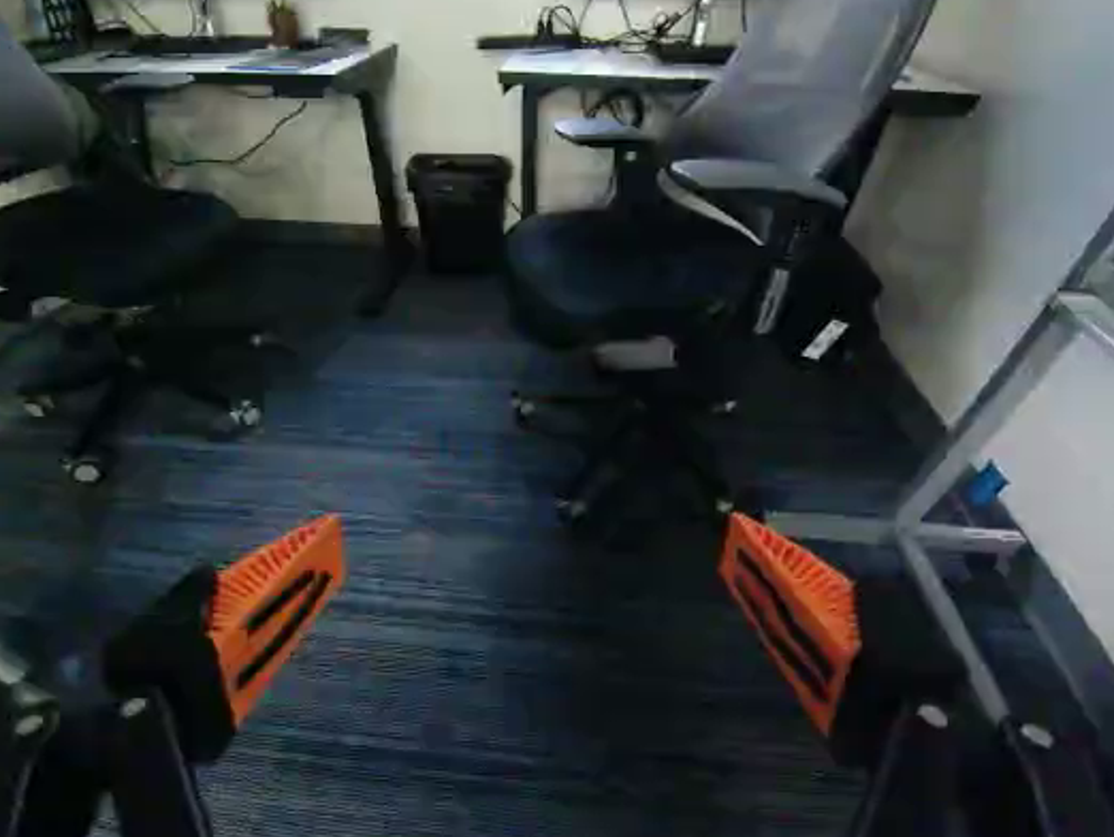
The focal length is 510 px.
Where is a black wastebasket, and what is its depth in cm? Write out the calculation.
Pixel: (464, 216)
Edge pixels: (419, 214), (504, 214)
Apparent size = 504 - 419 = 85 px
Physical size ≈ 31.7 cm
Distance = focal length × physical size / apparent size = 510 × 31.7 / 85 = 190.2 cm
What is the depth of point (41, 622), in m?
0.97
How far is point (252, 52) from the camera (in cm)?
151.4
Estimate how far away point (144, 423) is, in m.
1.38
